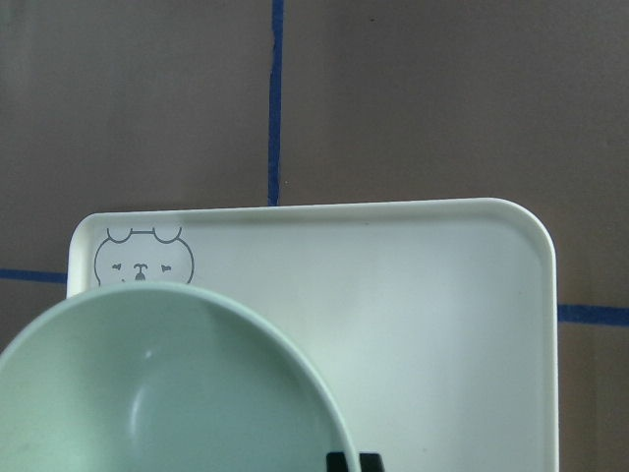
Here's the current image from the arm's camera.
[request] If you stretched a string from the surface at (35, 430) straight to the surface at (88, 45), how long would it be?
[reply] 14.8 inches.
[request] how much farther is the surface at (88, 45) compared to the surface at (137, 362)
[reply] 9.5 inches.
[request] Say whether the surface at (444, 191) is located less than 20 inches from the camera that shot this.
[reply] Yes.
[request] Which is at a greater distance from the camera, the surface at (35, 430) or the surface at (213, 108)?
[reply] The surface at (213, 108).
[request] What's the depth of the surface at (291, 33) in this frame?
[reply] 13.1 inches.
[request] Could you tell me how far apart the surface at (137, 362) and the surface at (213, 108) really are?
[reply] 8.9 inches.
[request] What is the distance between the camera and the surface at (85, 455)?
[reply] 7.4 inches.
